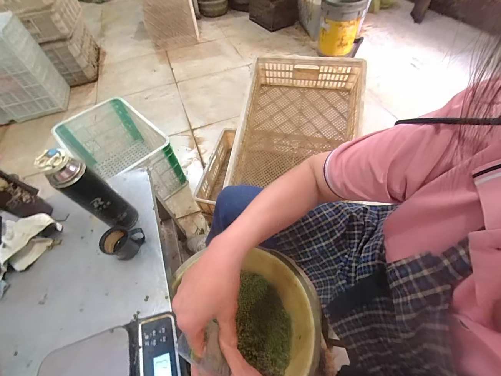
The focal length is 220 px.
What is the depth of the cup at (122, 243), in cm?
51.1
